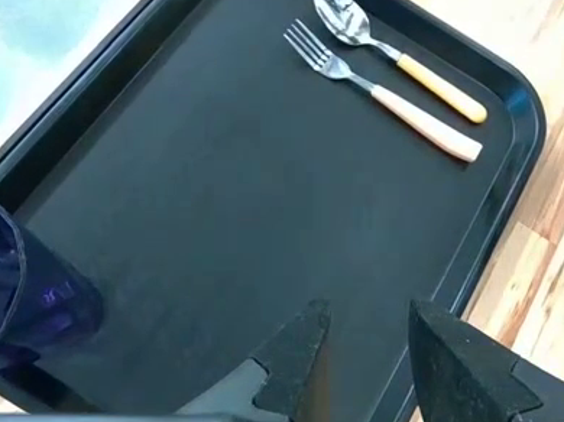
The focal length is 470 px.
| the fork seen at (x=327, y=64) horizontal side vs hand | left |
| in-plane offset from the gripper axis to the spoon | left: 0.0 cm, up: 10.1 cm |
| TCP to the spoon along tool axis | 38.7 cm |
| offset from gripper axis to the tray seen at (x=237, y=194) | left: 9.1 cm, down: 4.4 cm |
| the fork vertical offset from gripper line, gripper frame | up: 6.0 cm |
